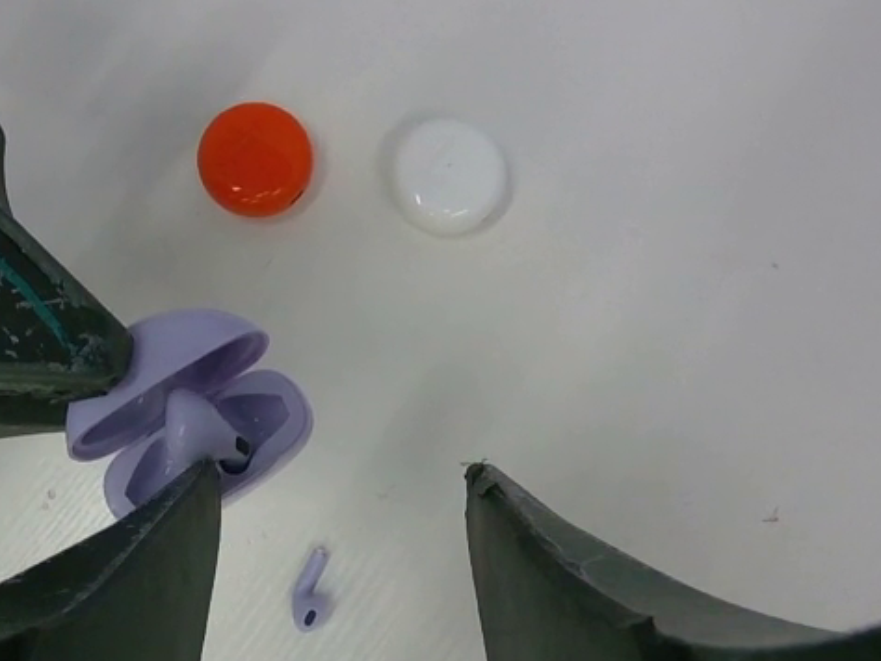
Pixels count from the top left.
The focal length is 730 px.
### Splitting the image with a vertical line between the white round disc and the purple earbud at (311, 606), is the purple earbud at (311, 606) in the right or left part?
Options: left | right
left

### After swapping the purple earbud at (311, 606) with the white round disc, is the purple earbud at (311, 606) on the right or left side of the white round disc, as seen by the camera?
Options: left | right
right

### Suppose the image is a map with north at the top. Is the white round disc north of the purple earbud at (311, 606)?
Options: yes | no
yes

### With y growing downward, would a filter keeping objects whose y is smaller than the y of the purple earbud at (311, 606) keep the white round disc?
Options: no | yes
yes

